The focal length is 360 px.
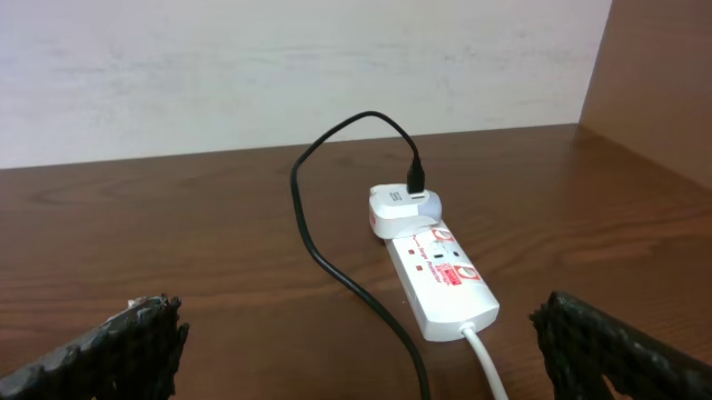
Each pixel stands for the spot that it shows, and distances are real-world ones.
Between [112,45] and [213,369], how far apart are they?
0.472 metres

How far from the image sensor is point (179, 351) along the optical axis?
0.321 ft

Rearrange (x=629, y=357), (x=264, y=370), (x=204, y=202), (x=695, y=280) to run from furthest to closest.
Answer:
(x=204, y=202), (x=695, y=280), (x=264, y=370), (x=629, y=357)

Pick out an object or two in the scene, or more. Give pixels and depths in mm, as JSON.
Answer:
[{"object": "brown wooden side panel", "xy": [668, 90], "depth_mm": 515}]

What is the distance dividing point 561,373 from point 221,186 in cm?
46.8

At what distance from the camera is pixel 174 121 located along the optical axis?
22.13 inches

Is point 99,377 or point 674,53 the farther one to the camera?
point 674,53

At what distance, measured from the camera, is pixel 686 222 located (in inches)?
16.06

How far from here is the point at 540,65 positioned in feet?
2.006

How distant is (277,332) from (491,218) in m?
0.272

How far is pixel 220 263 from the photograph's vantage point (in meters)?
0.353

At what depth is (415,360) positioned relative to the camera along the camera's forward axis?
25.8 centimetres

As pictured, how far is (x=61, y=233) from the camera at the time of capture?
1.343 ft

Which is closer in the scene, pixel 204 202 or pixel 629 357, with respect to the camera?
pixel 629 357

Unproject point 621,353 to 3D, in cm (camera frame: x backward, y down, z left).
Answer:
(-6.6, 2.9, -4.9)

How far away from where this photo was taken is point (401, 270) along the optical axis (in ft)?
1.059

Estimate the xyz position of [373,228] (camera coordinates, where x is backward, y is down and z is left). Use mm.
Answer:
(-362, 30, -21)

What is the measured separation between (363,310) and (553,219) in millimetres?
262
